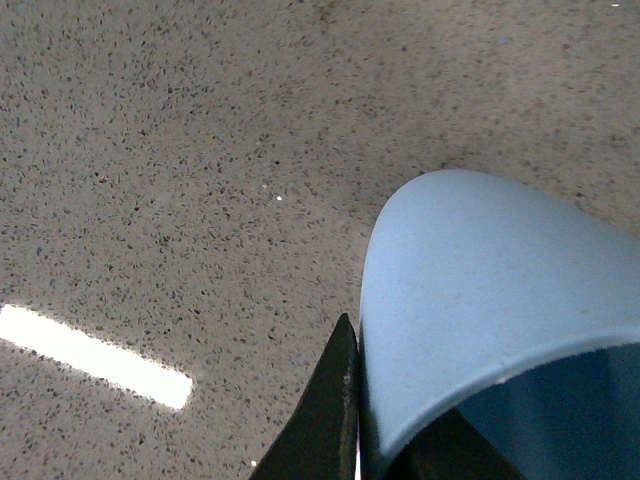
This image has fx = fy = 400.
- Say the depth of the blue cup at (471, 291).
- 0.068 metres
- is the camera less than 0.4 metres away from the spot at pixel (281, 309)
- Yes
